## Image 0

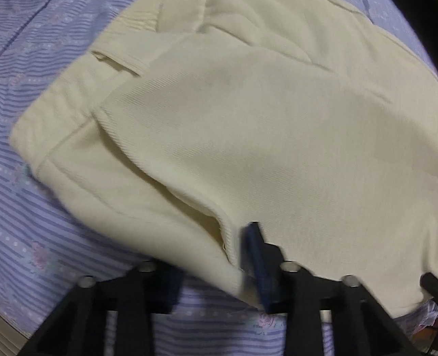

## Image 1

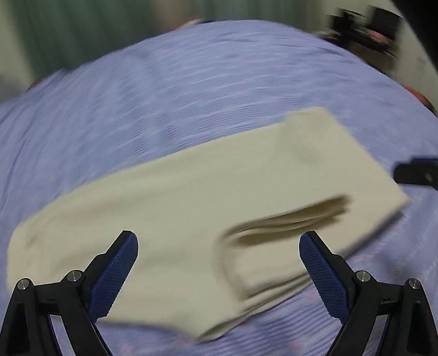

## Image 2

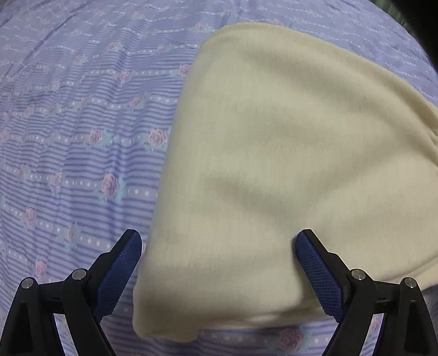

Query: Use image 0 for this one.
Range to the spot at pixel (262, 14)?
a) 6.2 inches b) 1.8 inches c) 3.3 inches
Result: a) 6.2 inches
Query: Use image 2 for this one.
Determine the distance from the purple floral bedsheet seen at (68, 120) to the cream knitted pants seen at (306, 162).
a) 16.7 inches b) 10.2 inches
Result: b) 10.2 inches
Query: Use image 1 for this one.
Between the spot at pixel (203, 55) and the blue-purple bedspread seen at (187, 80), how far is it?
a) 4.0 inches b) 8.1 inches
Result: b) 8.1 inches
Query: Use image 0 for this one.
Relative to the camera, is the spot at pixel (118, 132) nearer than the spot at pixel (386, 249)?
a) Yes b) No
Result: a) Yes
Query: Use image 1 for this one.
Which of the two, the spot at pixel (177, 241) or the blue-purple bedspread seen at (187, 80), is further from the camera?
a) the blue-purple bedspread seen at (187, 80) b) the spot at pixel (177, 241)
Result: a) the blue-purple bedspread seen at (187, 80)
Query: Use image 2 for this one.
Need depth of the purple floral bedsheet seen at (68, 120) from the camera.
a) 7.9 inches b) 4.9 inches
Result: a) 7.9 inches
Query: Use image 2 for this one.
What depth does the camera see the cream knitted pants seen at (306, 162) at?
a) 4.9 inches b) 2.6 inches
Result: a) 4.9 inches
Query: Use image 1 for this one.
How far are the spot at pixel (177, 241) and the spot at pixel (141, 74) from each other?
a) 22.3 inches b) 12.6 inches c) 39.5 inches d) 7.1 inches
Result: a) 22.3 inches
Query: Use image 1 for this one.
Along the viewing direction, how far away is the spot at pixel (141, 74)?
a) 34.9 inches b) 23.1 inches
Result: b) 23.1 inches
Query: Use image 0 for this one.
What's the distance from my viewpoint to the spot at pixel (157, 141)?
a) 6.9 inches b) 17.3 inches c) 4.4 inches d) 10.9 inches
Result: c) 4.4 inches
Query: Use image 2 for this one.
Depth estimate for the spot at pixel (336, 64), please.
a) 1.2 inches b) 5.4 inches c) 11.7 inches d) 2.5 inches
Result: b) 5.4 inches
